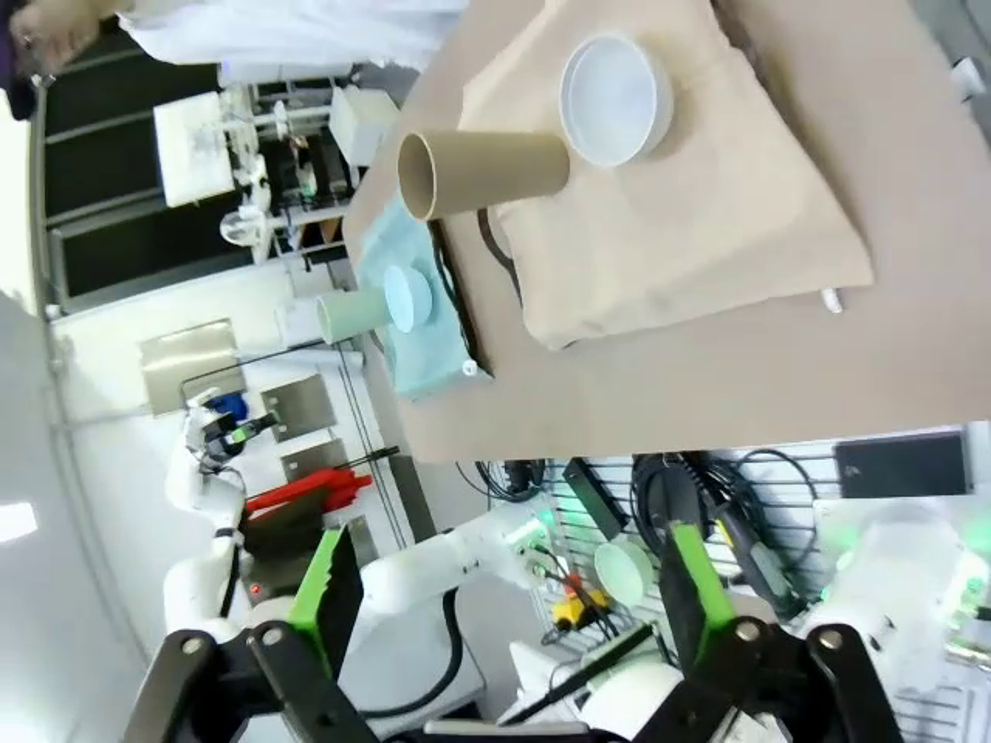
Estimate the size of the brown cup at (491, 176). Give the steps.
Physical size ≈ 17.2 cm
Edges: (398, 176), (567, 176)
Size in pixels = 567 - 398 = 169 px
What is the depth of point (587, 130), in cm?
46.1
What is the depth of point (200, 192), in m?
2.91
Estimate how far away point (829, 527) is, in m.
0.56
